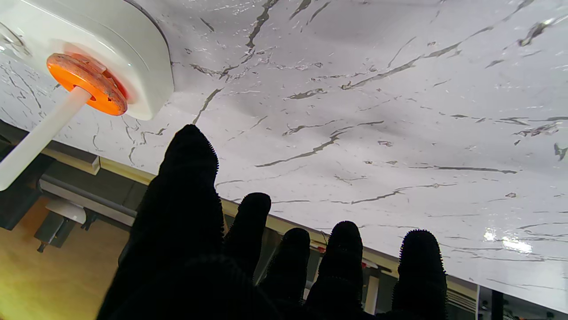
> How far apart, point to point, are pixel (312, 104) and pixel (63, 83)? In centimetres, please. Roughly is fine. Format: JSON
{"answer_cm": 17}
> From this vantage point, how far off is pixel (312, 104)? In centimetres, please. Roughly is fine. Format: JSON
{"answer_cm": 16}
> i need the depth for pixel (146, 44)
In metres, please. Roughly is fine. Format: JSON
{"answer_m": 0.15}
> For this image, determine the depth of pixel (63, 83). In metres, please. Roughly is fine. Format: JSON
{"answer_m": 0.16}
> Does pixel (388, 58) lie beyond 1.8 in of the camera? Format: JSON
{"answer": true}
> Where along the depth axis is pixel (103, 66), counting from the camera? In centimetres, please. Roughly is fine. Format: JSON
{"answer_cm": 15}
